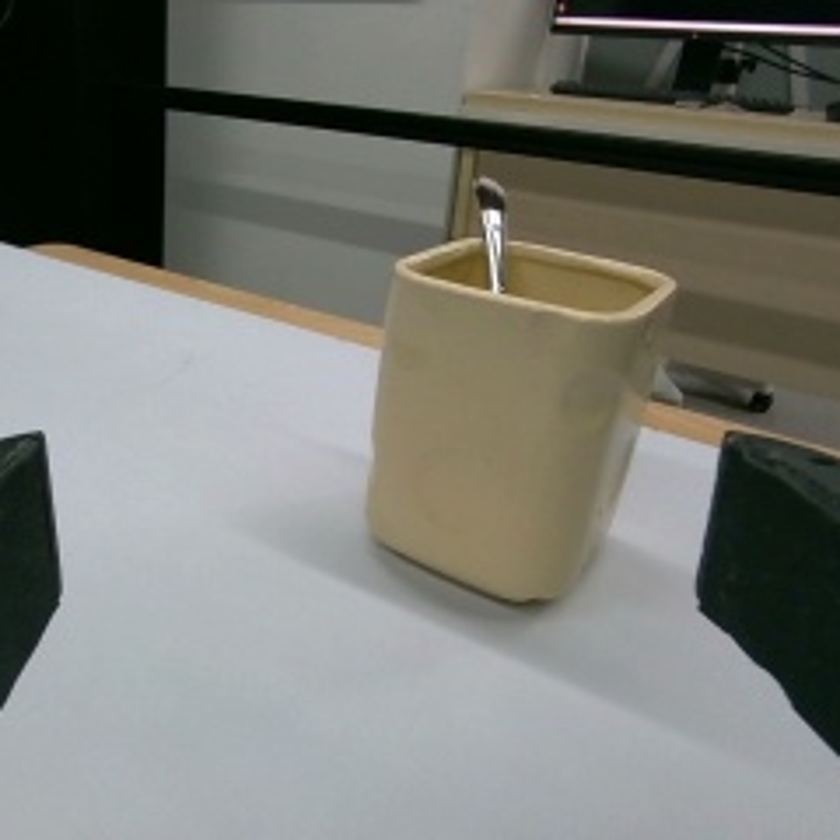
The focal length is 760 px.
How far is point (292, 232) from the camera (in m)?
1.726
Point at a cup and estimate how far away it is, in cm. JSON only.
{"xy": [519, 369], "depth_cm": 22.6}
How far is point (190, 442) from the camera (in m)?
0.363
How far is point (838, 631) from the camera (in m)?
0.069
